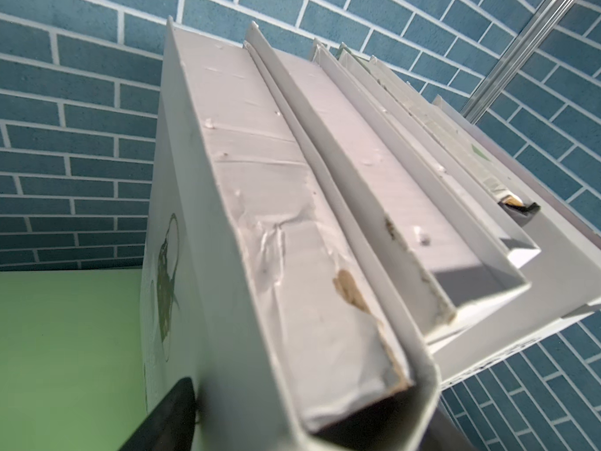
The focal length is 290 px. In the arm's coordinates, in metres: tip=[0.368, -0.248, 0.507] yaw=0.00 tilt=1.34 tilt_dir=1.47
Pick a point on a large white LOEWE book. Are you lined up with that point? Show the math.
Large white LOEWE book: pixel (439, 255)
Going straight down, the gripper lands at: (289, 388)
Offset right in the image ≈ 0.030 m
Offset up in the image ≈ 0.024 m
Image right, in the arm's axes = (cos(yaw), sin(yaw)) = (cos(0.00), sin(0.00)) = (1.000, 0.000)
Image up, in the arm's axes = (-sin(yaw), cos(yaw)) = (0.000, 1.000)
Move = offset right × image right + offset up × image up = 0.030 × (1.000, 0.000) + 0.024 × (0.000, 1.000) = (0.030, 0.024) m
Target = tip + move = (0.368, -0.248) + (0.030, 0.024) = (0.398, -0.224) m
Length of the move = √(0.030² + 0.024²) = 0.038 m
Lined up (within 0.02 m)? 0.038 ≥ 0.02, so no
